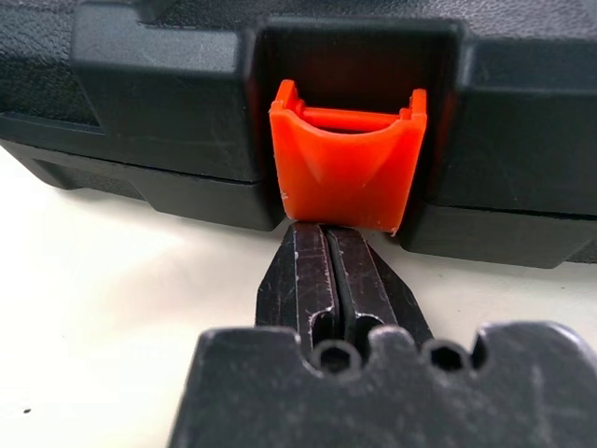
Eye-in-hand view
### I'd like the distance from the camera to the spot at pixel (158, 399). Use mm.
91

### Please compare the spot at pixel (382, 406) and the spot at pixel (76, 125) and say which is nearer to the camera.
spot at pixel (382, 406)

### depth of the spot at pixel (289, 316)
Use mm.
60

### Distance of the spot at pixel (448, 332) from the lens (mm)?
89

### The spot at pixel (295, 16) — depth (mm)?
60

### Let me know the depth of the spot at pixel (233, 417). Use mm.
43

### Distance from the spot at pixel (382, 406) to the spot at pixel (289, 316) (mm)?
21

